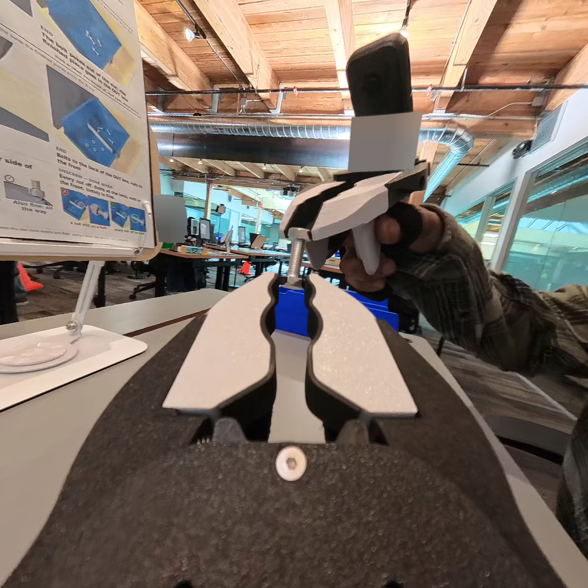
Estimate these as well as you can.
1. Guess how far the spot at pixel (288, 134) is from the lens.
Looks like 386.6cm.
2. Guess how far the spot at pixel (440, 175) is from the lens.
Looks like 420.1cm.
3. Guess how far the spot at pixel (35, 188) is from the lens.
Looks like 26.6cm.
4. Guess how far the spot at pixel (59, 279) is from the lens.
Looks like 327.5cm.
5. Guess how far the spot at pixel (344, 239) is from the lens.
Looks like 21.1cm.
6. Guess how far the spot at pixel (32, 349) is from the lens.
Looks like 33.1cm.
